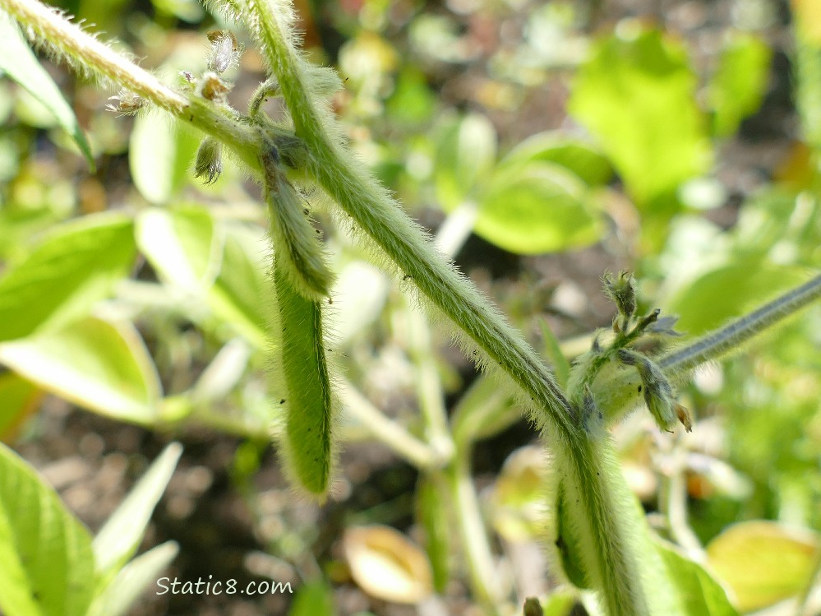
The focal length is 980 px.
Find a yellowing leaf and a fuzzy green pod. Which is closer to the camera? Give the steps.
Yellowing leaf: pixel (89, 368), depth ≈ 22.3 cm
Fuzzy green pod: pixel (305, 388), depth ≈ 14.7 cm
Compare the depths: 14.7 < 22.3
Closer to the camera: fuzzy green pod
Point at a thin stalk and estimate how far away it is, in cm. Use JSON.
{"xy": [386, 428], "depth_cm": 23.6}
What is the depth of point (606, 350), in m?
0.146
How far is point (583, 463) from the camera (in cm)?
14.6
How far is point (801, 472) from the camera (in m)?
0.243
